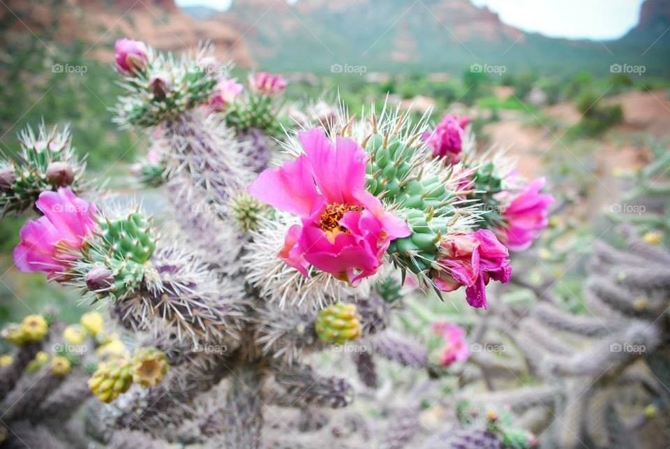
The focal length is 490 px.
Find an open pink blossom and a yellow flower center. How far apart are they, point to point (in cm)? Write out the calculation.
Open pink blossom: at (329, 209), depth ≈ 21.7 cm
Yellow flower center: at (335, 218), depth ≈ 21.7 cm
Gap across the image ≈ 0.5 cm
Depth gap = 21.7 - 21.7 = 0.0 cm
Distance = √(gap across the image² + depth gap²) = √(0.5² + 0.0²) = 0.5 cm
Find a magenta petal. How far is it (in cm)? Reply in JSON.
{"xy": [335, 165], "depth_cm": 20.8}
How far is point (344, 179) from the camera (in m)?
0.209
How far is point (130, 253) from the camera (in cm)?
26.3
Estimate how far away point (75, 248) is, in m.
0.274
